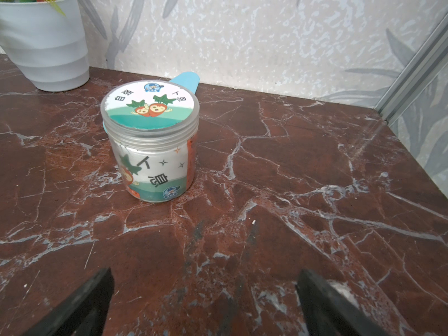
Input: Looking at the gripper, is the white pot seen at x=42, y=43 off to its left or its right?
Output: Left
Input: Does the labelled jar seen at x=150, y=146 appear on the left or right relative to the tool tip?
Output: Left
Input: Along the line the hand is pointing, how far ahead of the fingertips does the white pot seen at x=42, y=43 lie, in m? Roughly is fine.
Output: 0.25 m
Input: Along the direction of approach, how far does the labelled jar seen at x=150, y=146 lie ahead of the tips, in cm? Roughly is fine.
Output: 8 cm
